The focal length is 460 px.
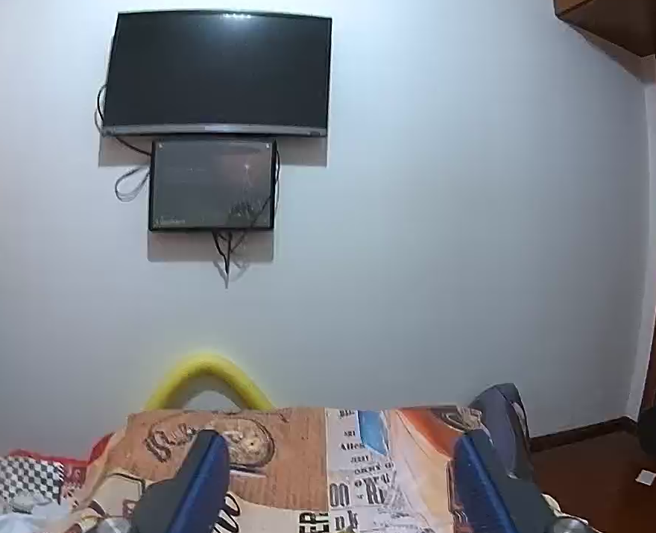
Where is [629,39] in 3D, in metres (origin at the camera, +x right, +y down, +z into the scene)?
(1.458, -1.186, 1.707)

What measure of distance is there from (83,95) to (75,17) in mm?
324

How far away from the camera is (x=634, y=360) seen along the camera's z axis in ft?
6.516

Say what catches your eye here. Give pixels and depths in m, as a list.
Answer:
- TV [215,71]: 1.343 m

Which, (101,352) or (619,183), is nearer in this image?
(101,352)

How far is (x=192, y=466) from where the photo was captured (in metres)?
0.093

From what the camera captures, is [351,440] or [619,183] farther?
[619,183]

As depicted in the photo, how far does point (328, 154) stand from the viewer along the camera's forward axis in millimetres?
1523

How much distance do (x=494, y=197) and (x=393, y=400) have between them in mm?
876

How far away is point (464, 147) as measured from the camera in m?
1.643

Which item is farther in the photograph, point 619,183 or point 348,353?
point 619,183

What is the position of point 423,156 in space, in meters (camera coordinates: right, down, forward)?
(0.338, -0.404, 1.604)

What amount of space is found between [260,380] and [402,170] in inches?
34.77

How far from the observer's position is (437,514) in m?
0.567

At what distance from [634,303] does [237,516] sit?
7.206 ft

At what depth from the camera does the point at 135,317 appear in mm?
1407

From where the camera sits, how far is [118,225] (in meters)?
1.375

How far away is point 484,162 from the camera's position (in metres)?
1.670
